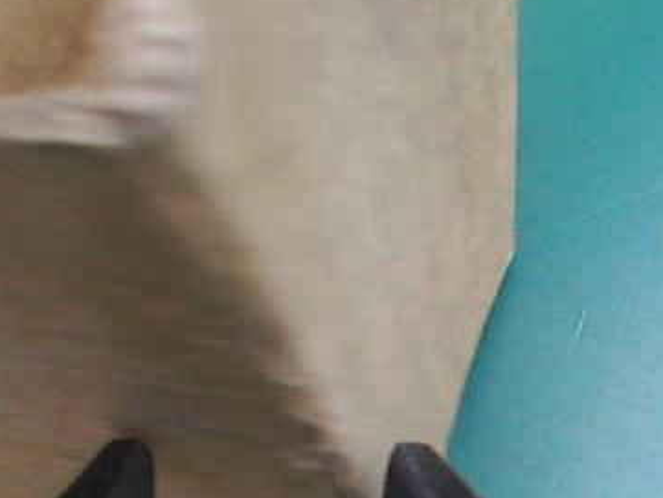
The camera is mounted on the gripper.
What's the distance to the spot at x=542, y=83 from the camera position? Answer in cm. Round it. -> 29 cm
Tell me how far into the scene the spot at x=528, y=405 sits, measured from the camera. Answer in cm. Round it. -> 25 cm
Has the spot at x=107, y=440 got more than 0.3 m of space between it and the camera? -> no
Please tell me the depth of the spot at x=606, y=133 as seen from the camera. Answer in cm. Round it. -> 28 cm
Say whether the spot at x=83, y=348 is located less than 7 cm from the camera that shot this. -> no
